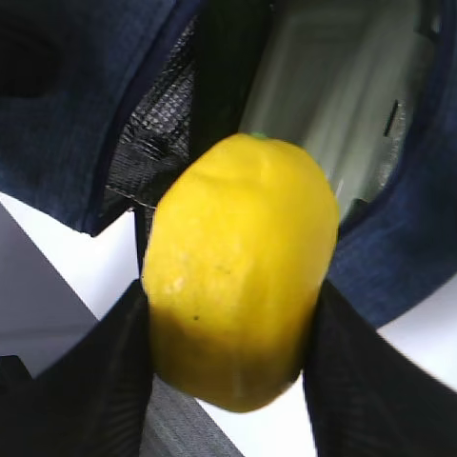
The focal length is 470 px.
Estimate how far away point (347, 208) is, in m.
0.235
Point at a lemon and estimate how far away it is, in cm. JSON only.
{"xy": [242, 245], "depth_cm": 10.0}
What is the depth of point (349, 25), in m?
0.236
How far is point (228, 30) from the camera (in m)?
0.262
